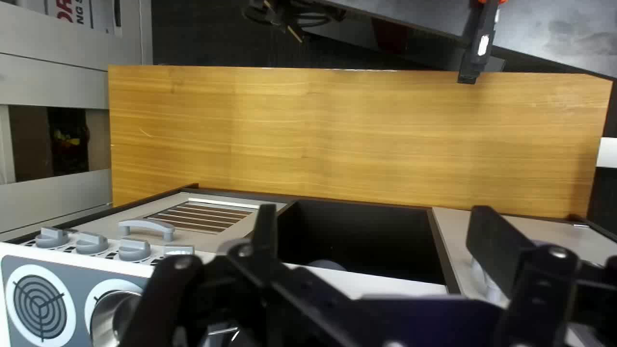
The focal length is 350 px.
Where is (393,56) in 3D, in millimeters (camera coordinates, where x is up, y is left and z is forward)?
(359, -257, 1065)

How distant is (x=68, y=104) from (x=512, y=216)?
1202 mm

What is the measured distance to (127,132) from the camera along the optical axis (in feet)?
3.254

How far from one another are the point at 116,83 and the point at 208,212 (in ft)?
1.709

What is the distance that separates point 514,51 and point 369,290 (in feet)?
1.140

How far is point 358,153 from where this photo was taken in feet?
2.734

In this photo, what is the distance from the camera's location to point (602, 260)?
502 millimetres

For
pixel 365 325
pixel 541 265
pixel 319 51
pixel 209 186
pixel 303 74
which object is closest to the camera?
pixel 365 325

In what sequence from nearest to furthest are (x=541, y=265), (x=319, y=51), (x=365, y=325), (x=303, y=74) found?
1. (x=365, y=325)
2. (x=541, y=265)
3. (x=303, y=74)
4. (x=319, y=51)

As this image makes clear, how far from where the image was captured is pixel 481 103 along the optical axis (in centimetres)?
75.2

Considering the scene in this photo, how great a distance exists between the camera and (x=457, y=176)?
78.4 cm

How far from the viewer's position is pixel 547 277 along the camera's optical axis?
95 mm

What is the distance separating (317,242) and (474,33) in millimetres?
544

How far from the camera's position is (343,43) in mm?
1107

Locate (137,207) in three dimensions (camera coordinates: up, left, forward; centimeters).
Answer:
(-6.6, 35.2, 72.8)

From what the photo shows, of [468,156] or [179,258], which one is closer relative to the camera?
[179,258]

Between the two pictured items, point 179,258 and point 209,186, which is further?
point 209,186

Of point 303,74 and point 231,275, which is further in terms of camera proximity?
point 303,74

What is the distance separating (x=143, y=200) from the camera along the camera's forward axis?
0.775 m

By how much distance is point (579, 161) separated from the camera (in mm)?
722

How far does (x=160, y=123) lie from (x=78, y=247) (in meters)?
0.556

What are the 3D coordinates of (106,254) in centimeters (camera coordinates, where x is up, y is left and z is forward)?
(-10.4, 26.5, 46.5)

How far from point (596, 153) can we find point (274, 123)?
692 mm
